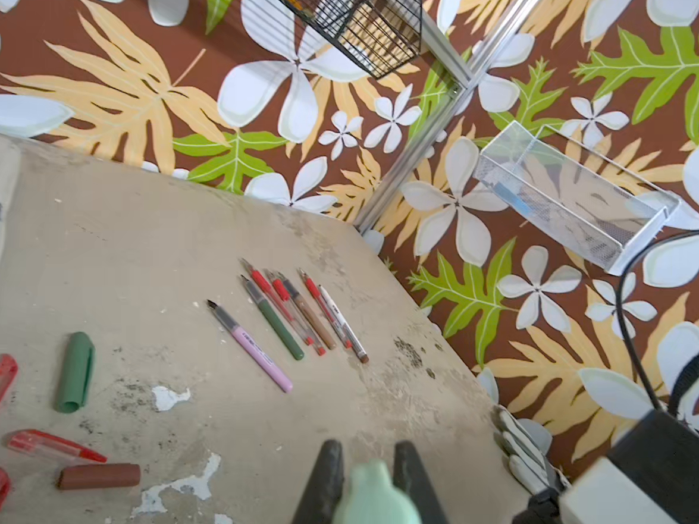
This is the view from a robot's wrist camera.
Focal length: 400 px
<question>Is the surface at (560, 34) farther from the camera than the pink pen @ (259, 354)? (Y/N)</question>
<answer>Y</answer>
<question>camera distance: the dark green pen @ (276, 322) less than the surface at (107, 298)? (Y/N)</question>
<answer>N</answer>
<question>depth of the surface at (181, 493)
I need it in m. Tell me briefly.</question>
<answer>Looking through the camera, the surface at (181, 493) is about 0.284 m away.</answer>
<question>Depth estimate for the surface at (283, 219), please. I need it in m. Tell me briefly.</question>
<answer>From the viewpoint of this photo, the surface at (283, 219) is 0.704 m away.</answer>
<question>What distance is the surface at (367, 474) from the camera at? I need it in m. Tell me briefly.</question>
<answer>Seen from the camera, the surface at (367, 474) lies at a depth of 0.071 m.</answer>
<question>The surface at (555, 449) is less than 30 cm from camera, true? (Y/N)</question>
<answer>N</answer>
